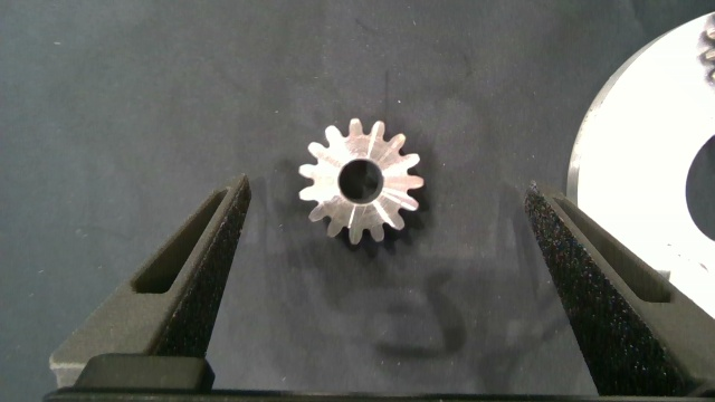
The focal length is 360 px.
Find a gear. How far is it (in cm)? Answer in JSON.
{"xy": [363, 182], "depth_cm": 14.5}
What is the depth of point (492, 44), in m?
0.142
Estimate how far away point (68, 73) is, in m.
0.139
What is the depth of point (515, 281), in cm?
15.2
